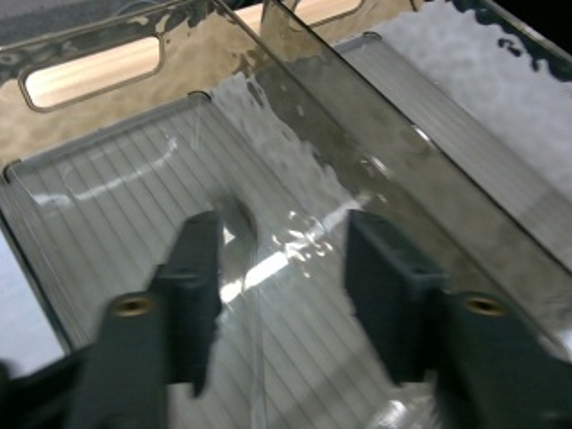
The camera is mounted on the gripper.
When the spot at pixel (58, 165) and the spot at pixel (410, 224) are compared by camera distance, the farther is the spot at pixel (58, 165).
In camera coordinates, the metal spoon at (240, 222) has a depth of 241 millimeters.
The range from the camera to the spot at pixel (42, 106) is 210 millimeters.
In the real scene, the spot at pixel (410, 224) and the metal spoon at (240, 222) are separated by 101 millimeters, point to point.
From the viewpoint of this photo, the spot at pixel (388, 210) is 199 millimeters away.
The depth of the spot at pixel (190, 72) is 265 millimeters.
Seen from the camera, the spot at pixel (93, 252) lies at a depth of 209 millimeters.
